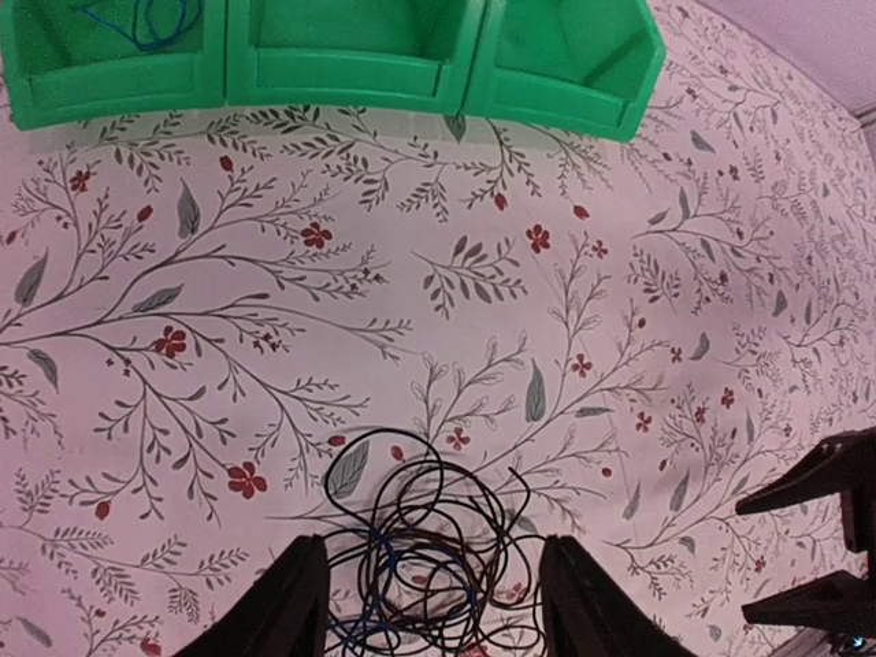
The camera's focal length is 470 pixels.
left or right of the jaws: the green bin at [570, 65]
right
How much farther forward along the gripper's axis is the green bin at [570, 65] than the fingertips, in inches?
about 11 inches
